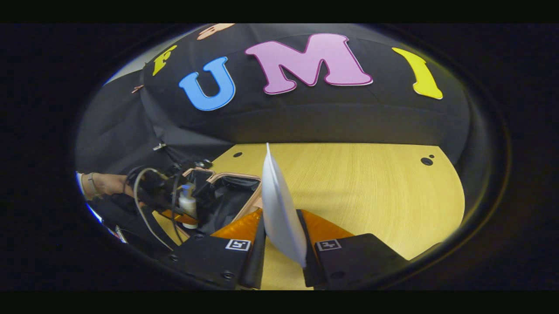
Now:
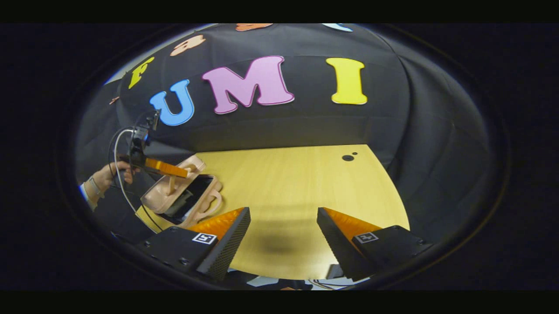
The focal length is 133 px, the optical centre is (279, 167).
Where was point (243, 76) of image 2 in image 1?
[301, 50]
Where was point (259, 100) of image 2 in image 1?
[327, 78]
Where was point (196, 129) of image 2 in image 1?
[238, 114]
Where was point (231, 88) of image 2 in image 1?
[287, 63]
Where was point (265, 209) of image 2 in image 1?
hidden
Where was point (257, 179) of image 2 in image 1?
[326, 183]
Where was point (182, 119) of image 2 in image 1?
[220, 102]
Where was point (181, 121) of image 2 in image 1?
[218, 104]
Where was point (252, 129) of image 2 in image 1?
[316, 117]
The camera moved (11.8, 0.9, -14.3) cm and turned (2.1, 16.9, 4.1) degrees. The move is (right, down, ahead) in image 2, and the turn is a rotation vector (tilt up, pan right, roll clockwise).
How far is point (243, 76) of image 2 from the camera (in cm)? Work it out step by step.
Match in image 1: (301, 50)
Lens distortion: too large to triangulate
Depth ~ 38.7 cm
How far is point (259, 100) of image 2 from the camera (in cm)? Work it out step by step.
Match in image 1: (327, 78)
Lens distortion: too large to triangulate
Depth ~ 48.4 cm
